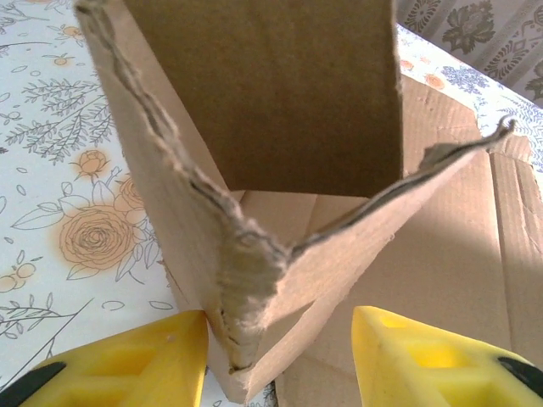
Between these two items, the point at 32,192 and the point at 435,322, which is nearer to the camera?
the point at 32,192

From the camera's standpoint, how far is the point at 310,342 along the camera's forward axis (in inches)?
7.33

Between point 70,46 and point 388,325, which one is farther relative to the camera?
point 70,46

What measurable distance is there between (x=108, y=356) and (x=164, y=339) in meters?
0.012

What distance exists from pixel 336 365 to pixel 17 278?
0.592 feet

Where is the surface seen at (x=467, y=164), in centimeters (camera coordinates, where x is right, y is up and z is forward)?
(19.3, 3.9, 32.8)

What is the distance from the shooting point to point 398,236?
0.254 metres

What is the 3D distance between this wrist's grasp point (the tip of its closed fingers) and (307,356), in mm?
109

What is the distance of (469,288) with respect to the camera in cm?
24.5

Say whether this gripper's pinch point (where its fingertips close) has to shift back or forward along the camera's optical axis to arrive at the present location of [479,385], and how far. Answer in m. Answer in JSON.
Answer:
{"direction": "back", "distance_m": 0.036}

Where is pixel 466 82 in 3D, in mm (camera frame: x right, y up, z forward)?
(248, 157, 423)

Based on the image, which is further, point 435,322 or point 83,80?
point 83,80

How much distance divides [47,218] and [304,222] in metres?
0.160

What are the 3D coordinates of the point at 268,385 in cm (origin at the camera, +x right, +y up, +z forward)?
(-0.3, -9.7, 17.5)

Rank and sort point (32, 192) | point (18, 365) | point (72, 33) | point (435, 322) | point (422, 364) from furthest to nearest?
point (72, 33) > point (435, 322) > point (32, 192) > point (18, 365) > point (422, 364)

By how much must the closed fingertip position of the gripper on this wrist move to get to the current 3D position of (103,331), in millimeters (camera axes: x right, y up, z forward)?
(-90, -32, 76)

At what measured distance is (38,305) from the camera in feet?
0.552

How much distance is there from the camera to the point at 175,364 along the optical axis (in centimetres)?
6.8

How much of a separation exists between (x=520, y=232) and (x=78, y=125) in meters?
0.375

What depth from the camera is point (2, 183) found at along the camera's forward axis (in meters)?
0.197

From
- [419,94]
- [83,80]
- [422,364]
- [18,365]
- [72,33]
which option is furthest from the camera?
[419,94]

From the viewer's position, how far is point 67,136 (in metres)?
0.227

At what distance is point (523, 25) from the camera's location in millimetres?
439

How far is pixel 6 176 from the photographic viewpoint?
0.200 metres

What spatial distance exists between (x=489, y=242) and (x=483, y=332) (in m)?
0.085

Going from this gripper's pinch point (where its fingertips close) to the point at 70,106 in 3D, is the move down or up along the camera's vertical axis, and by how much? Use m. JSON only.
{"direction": "up", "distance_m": 0.106}

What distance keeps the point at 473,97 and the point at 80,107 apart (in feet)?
1.404
